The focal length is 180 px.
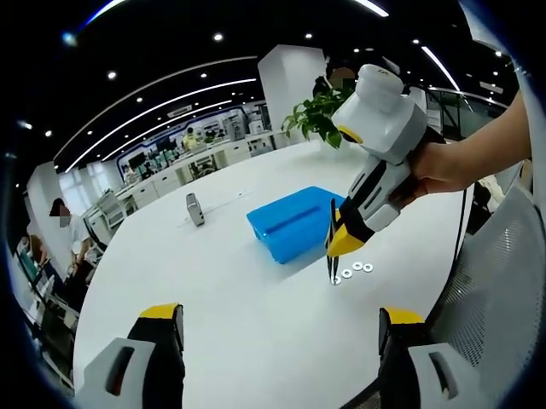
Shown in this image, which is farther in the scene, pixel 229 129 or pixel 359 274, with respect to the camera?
pixel 229 129

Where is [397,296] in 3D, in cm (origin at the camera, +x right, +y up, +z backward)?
(15.2, -10.1, -18.9)

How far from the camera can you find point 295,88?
2471 millimetres

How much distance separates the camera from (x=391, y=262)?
0.237m

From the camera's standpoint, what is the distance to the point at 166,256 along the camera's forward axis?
1.233 ft

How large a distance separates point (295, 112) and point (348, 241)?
743 mm

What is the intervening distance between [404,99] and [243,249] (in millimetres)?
343

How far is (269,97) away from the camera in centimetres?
295.1

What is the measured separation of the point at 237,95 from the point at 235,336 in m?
5.619

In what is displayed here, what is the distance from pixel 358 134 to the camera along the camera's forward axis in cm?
12.7

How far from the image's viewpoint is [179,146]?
4090 mm

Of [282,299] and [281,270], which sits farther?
[281,270]

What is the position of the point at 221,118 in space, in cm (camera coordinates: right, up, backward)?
(-178.2, 296.6, -437.6)

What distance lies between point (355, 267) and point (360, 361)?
0.469ft

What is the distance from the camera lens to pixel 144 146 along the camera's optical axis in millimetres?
3590

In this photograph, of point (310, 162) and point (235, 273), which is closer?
point (235, 273)

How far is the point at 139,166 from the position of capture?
3447 mm

